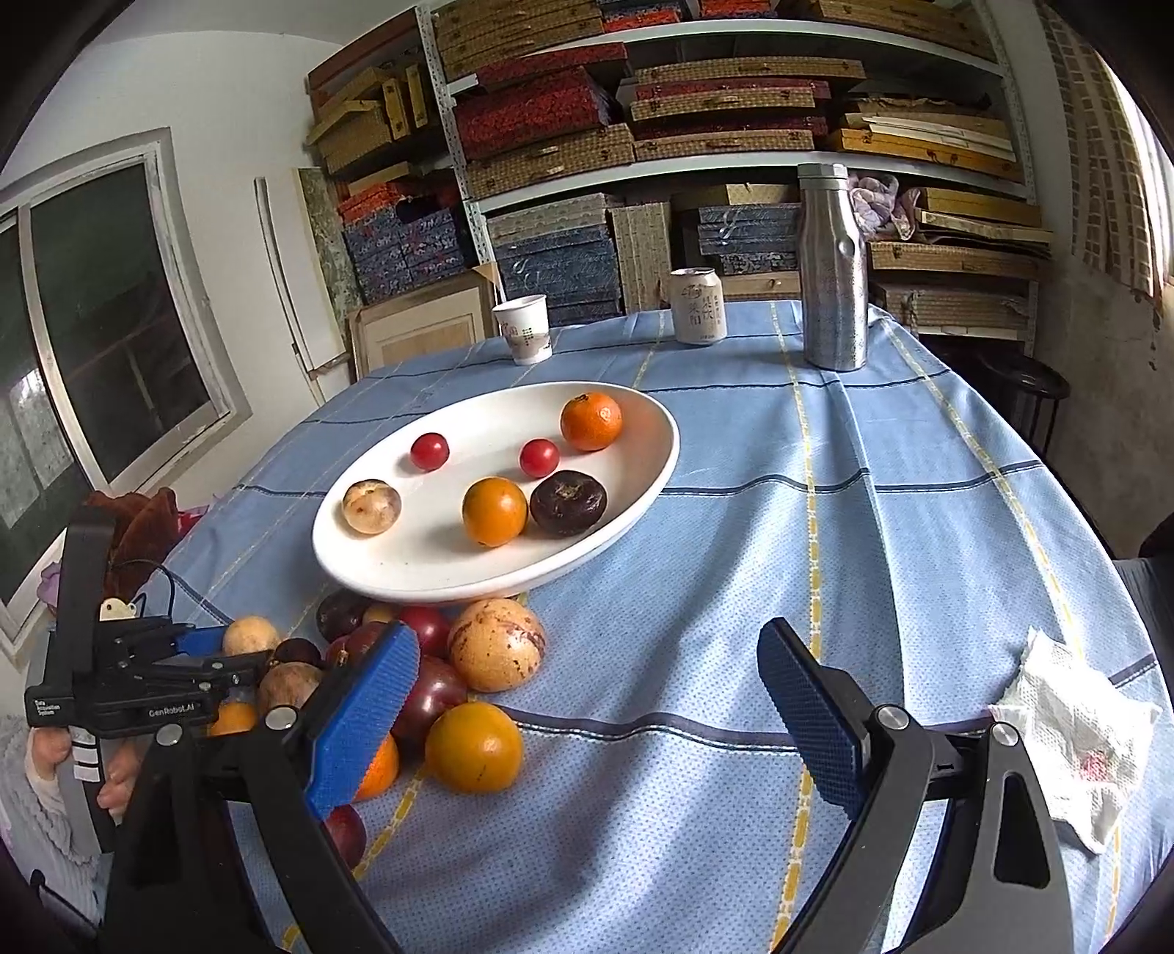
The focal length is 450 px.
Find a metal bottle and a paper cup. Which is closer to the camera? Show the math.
Metal bottle: pixel (833, 276), depth ~ 34.6 cm
Paper cup: pixel (523, 323), depth ~ 54.7 cm
Comparison: 34.6 < 54.7
Closer: metal bottle
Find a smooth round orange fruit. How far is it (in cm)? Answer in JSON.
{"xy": [475, 743], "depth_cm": 13.8}
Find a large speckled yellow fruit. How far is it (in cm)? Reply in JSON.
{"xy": [495, 641], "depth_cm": 17.9}
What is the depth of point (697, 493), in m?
0.281
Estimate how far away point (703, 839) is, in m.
0.118
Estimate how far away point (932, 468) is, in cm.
24.3
